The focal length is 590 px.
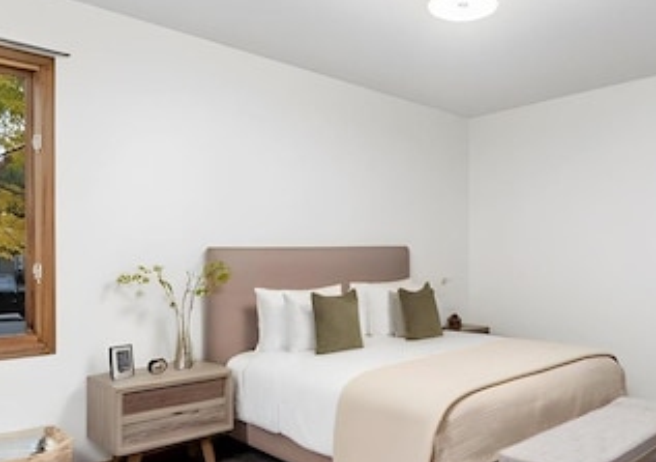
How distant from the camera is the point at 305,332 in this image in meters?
3.66

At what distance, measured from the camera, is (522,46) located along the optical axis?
3731 millimetres

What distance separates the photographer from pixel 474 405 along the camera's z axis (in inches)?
94.0

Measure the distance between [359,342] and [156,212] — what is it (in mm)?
1458

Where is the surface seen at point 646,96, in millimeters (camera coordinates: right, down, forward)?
(2423, -1015, 4249)

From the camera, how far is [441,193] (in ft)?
17.8

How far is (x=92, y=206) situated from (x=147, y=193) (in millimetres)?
331

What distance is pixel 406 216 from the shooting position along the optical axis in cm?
511

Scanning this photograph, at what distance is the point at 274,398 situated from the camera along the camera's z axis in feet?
10.3

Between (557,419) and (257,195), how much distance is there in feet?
8.22

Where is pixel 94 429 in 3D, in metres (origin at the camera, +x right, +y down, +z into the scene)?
(-1.23, 1.09, 3.29)

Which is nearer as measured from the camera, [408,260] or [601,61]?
[601,61]

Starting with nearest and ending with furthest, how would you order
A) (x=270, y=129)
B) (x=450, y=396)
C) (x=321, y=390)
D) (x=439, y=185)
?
(x=450, y=396)
(x=321, y=390)
(x=270, y=129)
(x=439, y=185)

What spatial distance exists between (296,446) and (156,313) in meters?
1.25

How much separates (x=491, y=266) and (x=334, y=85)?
217 cm

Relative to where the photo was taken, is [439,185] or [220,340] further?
[439,185]

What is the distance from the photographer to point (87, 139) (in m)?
3.54

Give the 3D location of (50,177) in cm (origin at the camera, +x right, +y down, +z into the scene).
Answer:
(-144, -26, 341)

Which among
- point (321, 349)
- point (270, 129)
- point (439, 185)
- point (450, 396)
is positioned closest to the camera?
point (450, 396)

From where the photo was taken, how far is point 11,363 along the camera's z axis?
10.5 ft

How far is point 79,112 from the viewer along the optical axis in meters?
3.53

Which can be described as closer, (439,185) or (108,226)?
(108,226)

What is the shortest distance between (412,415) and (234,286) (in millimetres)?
1867
